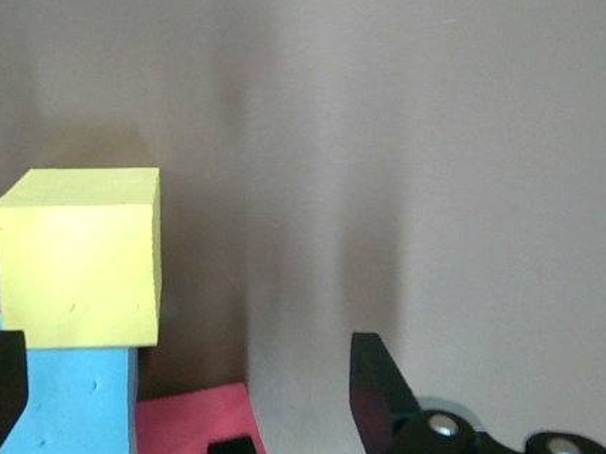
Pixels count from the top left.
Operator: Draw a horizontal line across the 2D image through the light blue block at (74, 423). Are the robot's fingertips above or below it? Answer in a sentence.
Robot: The robot's fingertips appear above the light blue block at (74, 423) in the 2D image.
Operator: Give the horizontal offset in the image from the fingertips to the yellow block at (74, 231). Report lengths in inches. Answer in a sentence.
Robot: The left/right gap between the gripper fingers and the yellow block at (74, 231) measures 1.8 in to the left.
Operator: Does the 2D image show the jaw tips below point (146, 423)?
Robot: No.
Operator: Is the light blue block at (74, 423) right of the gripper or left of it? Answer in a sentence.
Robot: From the hand's current position, the light blue block at (74, 423) is to the left.
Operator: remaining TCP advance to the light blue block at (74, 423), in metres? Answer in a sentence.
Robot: Ignoring sideways offset, the light blue block at (74, 423) is ahead of the fingertips along the approach axis by 0.055 m.
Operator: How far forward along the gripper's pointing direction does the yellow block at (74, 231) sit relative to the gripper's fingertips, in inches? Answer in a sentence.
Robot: The along-axis distance from the fingertips to the yellow block at (74, 231) works out to 1.7 in.
